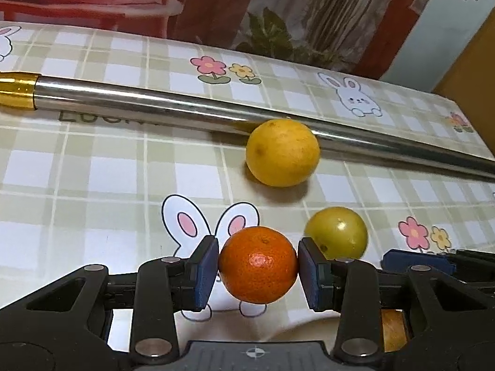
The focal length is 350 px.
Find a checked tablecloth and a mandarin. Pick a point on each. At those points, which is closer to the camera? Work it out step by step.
Checked tablecloth: at (28, 173), depth ≈ 20.6 cm
Mandarin: at (258, 264), depth ≈ 12.9 cm
Comparison: 12.9 < 20.6
Closer to the camera: mandarin
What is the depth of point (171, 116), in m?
0.270
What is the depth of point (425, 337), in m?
0.059
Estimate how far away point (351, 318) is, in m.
0.071
